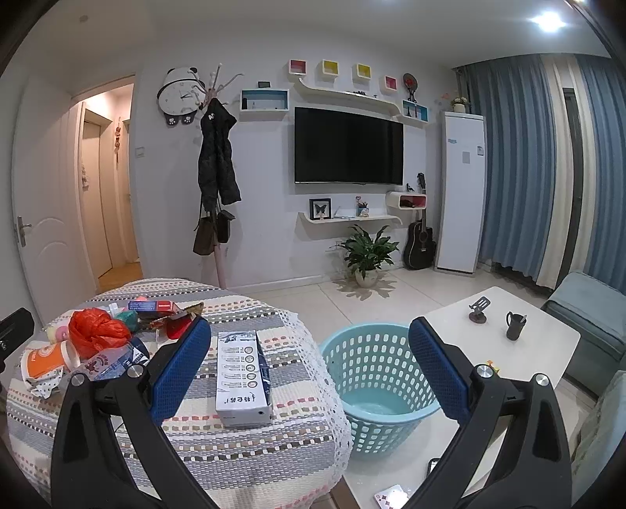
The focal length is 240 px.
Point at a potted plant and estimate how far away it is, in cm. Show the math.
Location: (366, 255)
Endpoints: (347, 265), (389, 237)
Span in pixels = sqrt((389 - 347)^2 + (265 - 237)^2) = 50 px
Actual span ≈ 42.4 cm
Distance from the camera = focal length * actual span / span in pixels = 240 * 42.4 / 50 = 203.5 cm
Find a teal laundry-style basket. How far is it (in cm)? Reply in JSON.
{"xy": [385, 393], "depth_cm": 52.5}
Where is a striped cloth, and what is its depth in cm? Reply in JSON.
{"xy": [309, 419], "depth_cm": 22.3}
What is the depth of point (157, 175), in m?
1.486
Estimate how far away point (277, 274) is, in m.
2.053
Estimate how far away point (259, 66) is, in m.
1.471
